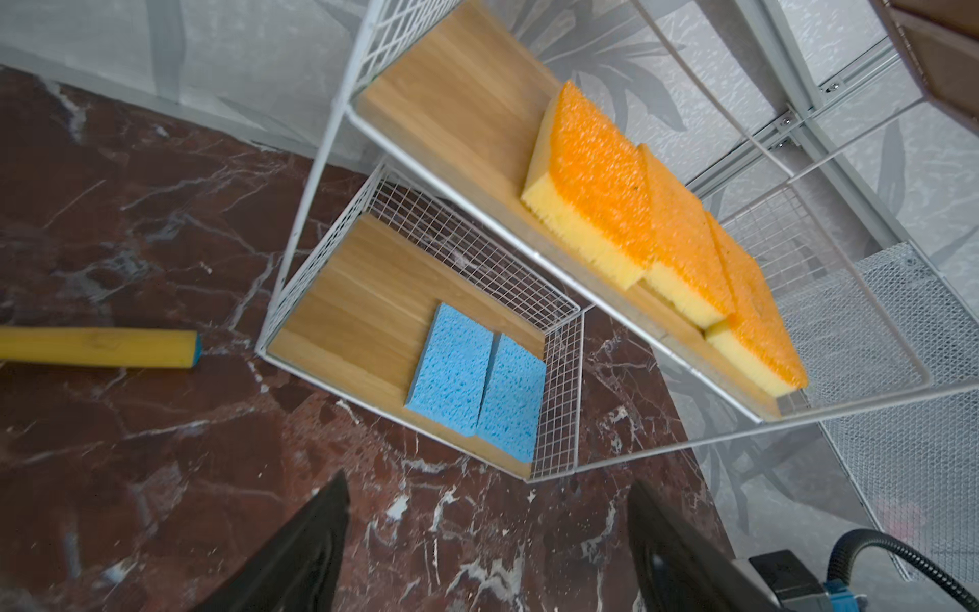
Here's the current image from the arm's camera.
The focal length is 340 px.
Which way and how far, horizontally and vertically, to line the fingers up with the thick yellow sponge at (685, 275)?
0.110 m right / 0.017 m up
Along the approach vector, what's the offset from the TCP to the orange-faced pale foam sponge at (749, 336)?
0.107 m
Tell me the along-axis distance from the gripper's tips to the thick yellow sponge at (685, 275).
0.112 m
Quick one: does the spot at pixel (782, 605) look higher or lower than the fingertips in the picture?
lower
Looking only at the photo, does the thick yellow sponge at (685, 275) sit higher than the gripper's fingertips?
yes
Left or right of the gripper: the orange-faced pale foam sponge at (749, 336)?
right
